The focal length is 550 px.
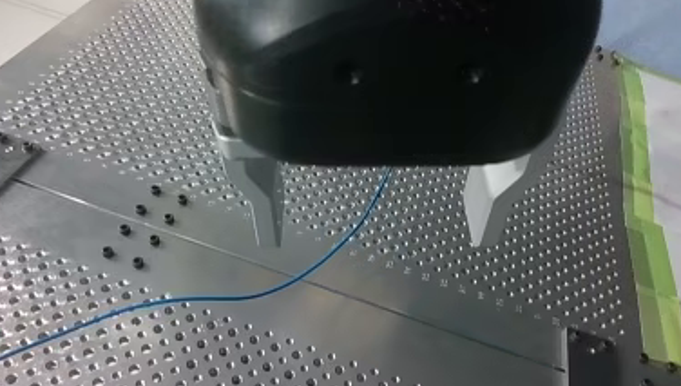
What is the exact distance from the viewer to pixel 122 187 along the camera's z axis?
57.1cm

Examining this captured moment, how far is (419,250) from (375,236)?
0.049 metres

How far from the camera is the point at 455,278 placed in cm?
57.9

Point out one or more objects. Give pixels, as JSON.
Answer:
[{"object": "thin blue cable", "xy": [216, 298]}]

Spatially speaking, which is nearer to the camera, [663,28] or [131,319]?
[131,319]

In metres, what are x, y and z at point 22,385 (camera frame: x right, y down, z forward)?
(-0.243, 0.147, 0.414)

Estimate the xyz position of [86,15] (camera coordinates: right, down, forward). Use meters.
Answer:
(-0.352, -0.245, 0.771)

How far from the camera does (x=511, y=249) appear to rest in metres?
0.626

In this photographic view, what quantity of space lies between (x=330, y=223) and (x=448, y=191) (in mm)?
165

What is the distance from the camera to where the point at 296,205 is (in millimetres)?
604

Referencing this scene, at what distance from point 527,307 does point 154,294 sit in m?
0.371

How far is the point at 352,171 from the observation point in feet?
2.174

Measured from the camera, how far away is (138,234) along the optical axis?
53.3 cm

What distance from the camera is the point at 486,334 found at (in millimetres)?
536

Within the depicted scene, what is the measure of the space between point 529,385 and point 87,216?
1.477ft

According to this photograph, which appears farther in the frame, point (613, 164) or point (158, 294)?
point (613, 164)

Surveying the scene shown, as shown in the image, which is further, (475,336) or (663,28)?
(663,28)

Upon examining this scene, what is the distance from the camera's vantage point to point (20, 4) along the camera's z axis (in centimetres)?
190.4
